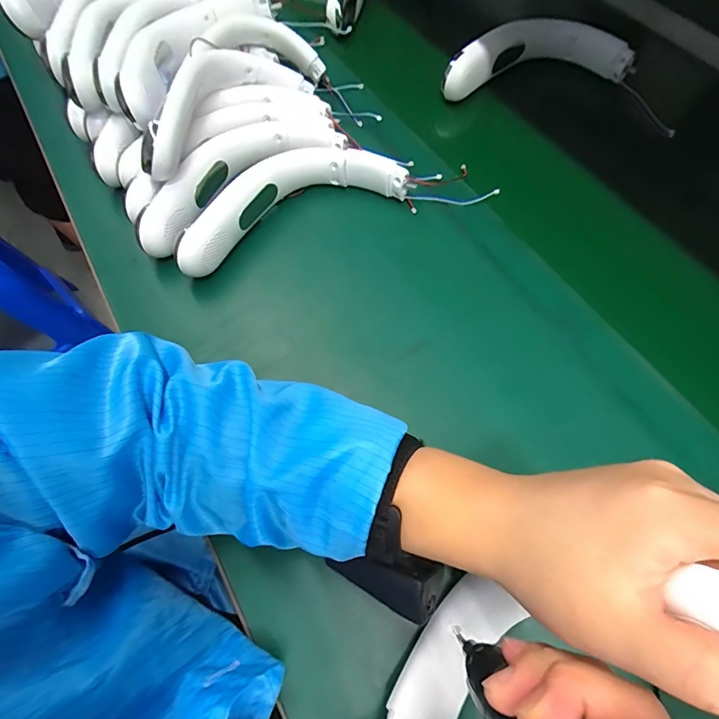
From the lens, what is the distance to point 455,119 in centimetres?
57.1

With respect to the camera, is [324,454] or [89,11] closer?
[324,454]

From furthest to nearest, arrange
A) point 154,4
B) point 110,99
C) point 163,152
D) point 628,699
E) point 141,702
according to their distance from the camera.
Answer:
point 154,4, point 110,99, point 163,152, point 141,702, point 628,699

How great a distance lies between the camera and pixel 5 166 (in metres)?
0.943

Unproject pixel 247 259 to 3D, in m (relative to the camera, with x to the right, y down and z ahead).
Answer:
(-0.116, -0.103, 0.434)

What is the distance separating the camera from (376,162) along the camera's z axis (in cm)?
43.1

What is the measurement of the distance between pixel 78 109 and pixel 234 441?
1.460 ft

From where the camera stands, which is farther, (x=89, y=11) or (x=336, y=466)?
(x=89, y=11)

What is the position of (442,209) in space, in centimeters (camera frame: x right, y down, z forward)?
(8.9, -16.1, 44.8)

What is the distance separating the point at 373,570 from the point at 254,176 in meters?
0.362

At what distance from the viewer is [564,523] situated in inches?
6.59

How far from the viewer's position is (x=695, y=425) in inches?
12.52

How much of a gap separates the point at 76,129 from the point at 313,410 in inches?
18.79

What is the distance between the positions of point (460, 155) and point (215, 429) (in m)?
0.564

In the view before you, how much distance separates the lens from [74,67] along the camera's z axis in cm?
41.2

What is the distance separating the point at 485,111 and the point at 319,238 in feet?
1.131

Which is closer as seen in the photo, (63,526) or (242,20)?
(63,526)

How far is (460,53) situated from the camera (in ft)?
1.620

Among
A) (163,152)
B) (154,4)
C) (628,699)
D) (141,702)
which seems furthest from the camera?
(154,4)

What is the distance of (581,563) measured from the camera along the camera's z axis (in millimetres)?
157

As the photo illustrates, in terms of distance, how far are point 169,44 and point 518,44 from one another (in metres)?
0.423

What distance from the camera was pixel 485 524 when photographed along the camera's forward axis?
190mm

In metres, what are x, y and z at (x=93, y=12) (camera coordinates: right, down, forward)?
(-0.280, -0.366, 0.441)
